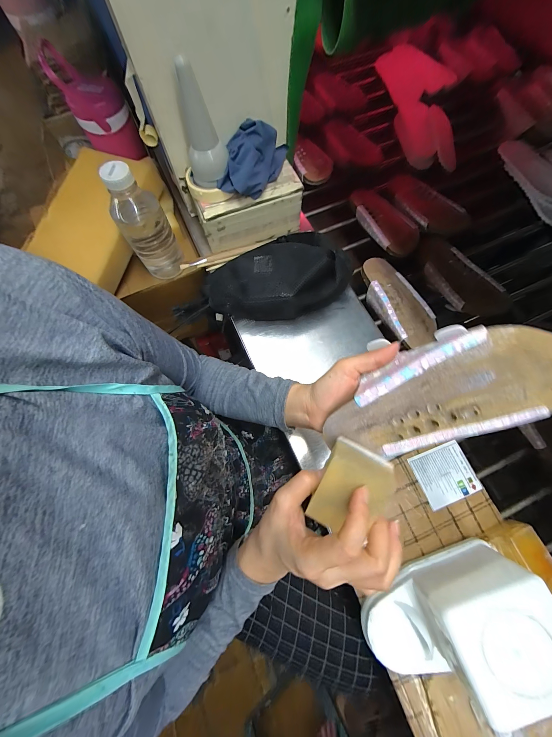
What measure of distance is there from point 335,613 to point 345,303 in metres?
0.523

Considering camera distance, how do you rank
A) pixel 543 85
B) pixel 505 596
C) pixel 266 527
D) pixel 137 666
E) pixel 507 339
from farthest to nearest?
1. pixel 543 85
2. pixel 505 596
3. pixel 266 527
4. pixel 507 339
5. pixel 137 666

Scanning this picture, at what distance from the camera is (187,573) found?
0.201 meters

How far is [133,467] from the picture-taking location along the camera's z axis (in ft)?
0.582

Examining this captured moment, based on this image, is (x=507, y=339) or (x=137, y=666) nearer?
(x=137, y=666)

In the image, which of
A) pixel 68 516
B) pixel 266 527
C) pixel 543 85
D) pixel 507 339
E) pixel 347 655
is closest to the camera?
pixel 68 516

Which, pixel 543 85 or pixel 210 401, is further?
pixel 543 85

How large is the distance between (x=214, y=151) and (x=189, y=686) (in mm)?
674

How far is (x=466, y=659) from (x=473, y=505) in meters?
0.183

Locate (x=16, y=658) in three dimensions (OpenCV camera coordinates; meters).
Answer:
(-0.120, 0.134, 0.120)

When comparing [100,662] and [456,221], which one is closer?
[100,662]

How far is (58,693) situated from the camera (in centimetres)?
13.2

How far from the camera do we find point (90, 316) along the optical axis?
188mm

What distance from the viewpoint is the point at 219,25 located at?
39.9 centimetres

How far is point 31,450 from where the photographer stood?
0.442 feet

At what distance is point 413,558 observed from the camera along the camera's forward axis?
35.6 cm

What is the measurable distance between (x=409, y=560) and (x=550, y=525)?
0.876ft

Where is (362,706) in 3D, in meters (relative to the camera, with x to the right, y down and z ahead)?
(0.290, 1.133, 0.874)

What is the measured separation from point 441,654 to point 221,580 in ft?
0.927

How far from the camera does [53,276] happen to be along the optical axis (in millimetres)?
171

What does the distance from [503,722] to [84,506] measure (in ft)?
1.326

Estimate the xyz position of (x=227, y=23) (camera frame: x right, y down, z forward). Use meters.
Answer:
(-0.073, -0.521, 0.395)

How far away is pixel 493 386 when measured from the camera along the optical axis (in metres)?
0.214
